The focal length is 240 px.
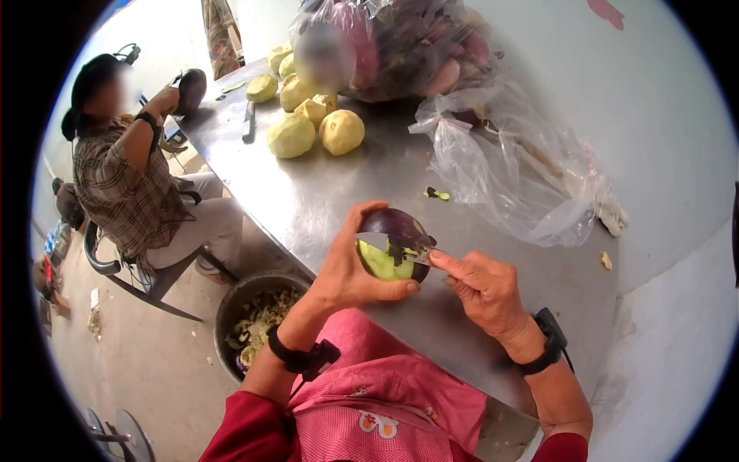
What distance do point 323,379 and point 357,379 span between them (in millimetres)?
65

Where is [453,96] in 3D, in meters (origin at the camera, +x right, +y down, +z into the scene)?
(0.127, -0.282, 0.411)

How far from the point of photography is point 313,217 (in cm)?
35.2

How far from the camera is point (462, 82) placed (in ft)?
1.424

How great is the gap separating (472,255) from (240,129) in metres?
0.579

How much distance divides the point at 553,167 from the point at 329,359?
25.48 inches

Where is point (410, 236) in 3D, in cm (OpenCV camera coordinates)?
(2.0, 0.1, 24.4)

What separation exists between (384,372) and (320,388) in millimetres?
135

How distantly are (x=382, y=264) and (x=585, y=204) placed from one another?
1.539ft

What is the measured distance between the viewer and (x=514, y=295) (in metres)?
0.220

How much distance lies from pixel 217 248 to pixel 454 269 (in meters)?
0.960

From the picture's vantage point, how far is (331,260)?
0.253 metres

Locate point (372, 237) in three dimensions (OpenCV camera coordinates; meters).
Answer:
(-0.018, 0.002, 0.226)

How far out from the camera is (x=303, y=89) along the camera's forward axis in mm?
457

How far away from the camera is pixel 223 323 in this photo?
2.656ft

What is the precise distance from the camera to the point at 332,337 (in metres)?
0.447

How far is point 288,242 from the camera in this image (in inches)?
12.88

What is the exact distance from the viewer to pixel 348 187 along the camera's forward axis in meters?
0.390
